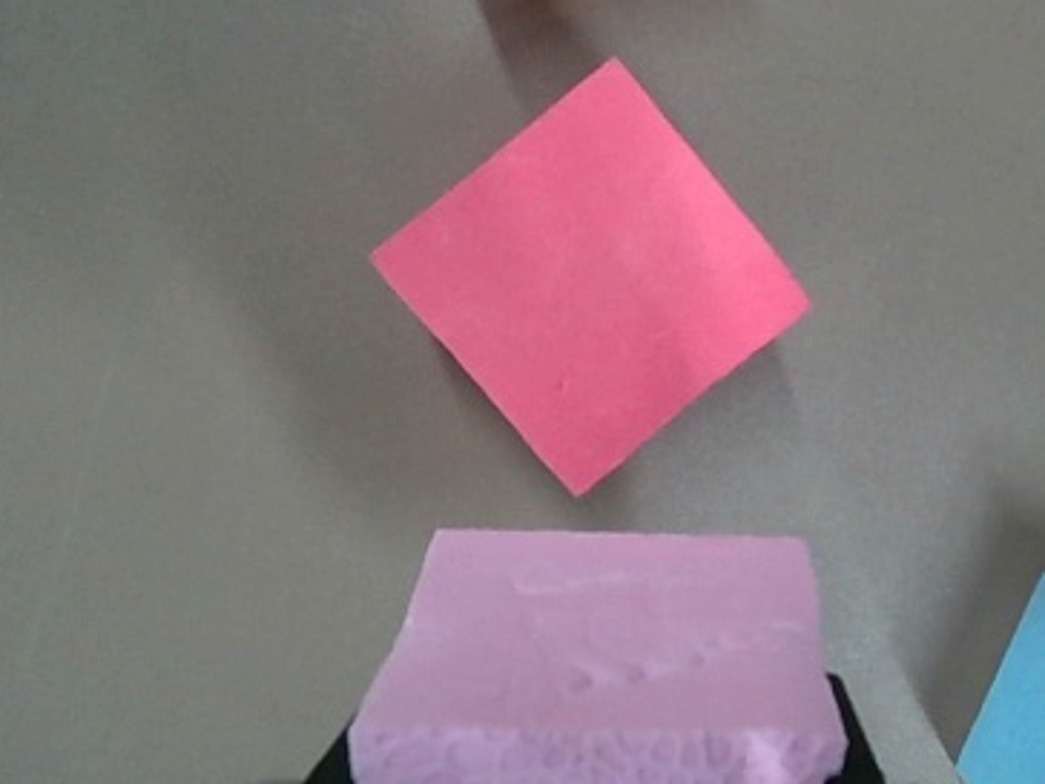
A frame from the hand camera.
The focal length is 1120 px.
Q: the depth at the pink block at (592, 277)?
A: Close to 210 mm.
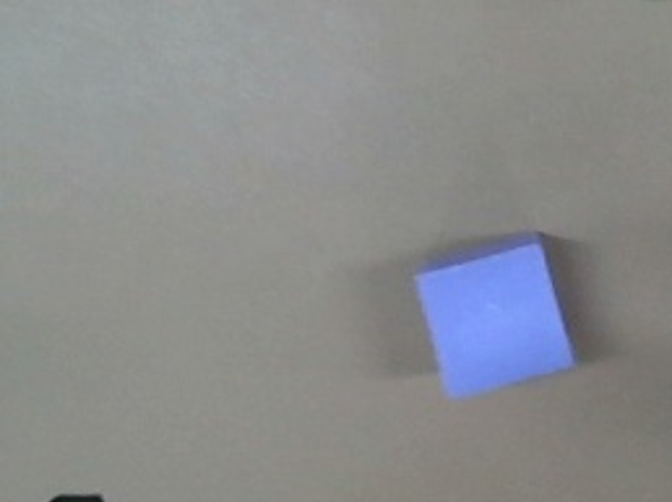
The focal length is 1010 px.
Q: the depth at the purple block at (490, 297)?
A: Close to 463 mm.
